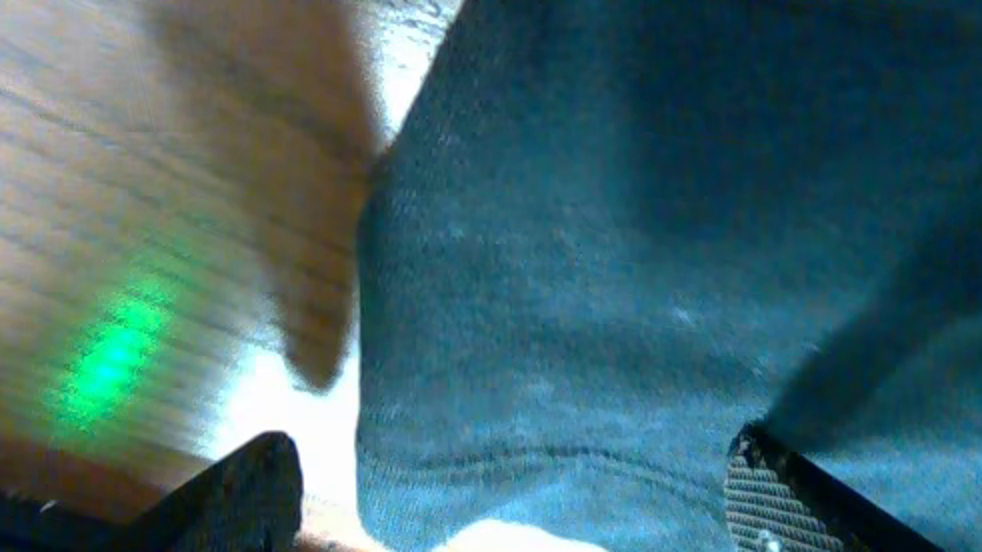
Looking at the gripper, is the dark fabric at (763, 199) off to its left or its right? Right
